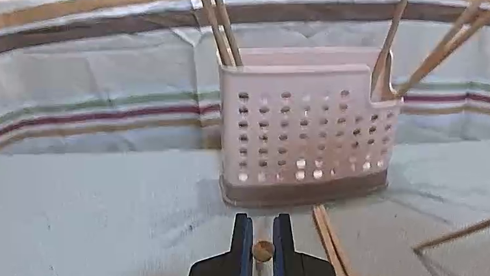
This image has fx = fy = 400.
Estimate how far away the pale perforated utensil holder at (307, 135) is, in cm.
41.5
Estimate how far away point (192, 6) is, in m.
0.524
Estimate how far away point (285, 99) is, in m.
0.365
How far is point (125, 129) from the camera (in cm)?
59.3
